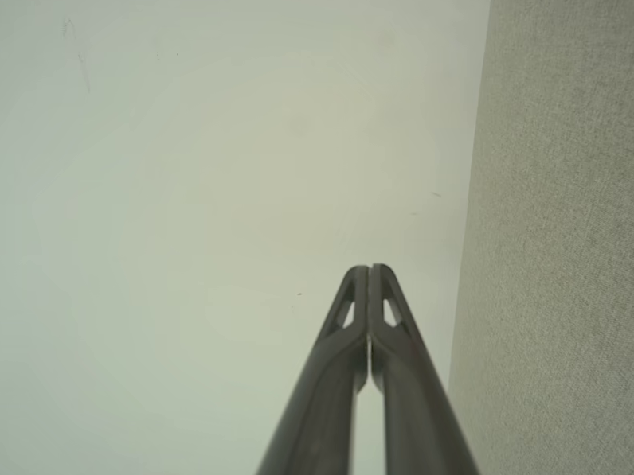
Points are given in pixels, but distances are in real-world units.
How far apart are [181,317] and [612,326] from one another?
1.816ft

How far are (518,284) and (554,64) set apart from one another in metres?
0.157

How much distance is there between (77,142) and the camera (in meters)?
0.508

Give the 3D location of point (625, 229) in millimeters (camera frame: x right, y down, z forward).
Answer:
(148, -5, 167)

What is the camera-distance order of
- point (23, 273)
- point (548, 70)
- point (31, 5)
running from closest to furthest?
point (548, 70), point (31, 5), point (23, 273)

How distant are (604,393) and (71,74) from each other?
57.9cm

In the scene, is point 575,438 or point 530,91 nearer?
point 575,438

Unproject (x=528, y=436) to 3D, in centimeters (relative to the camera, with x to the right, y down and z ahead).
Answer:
(15.6, 14.8, 25.9)

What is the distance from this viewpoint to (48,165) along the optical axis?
20.45 inches

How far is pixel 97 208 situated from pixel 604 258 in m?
0.548

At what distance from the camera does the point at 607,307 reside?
0.586 ft

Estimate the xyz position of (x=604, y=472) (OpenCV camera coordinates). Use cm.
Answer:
(15.1, 12.4, 17.4)

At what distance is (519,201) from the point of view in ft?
0.940

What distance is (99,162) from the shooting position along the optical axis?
516 mm

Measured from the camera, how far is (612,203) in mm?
176

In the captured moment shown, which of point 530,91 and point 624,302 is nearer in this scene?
point 624,302

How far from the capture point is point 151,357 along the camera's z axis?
0.611 meters

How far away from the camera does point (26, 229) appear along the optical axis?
0.548 m

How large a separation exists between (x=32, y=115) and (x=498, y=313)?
552 millimetres

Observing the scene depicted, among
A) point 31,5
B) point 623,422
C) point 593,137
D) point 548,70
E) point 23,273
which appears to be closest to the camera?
point 623,422

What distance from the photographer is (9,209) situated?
541 mm

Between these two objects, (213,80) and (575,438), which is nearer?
(575,438)

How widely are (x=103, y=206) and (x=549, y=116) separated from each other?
509mm
